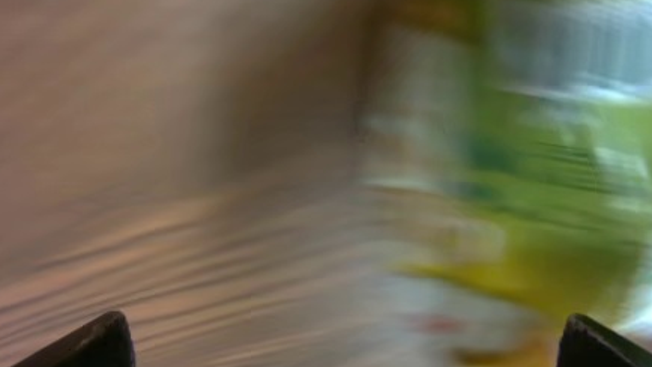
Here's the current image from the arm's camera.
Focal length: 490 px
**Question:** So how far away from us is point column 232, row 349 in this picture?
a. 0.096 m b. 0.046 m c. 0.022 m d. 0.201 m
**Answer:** d.

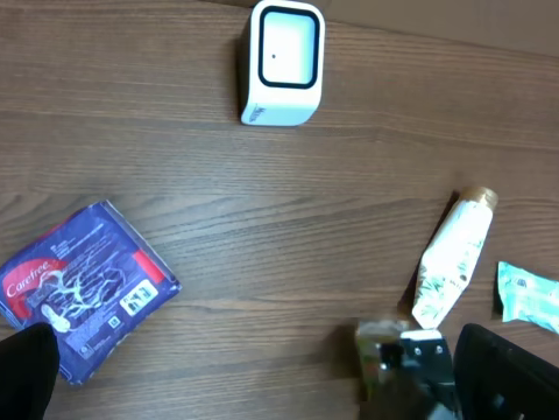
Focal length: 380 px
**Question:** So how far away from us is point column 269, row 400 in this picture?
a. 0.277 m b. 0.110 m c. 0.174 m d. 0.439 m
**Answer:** d.

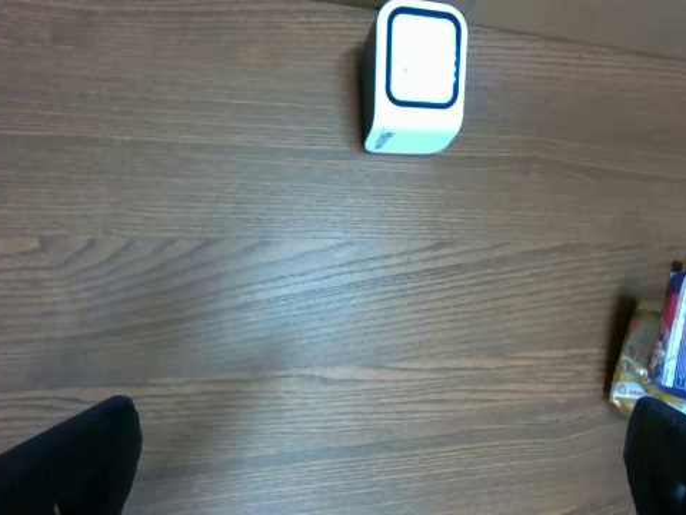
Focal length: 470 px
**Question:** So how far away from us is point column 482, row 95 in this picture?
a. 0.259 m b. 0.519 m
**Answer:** b.

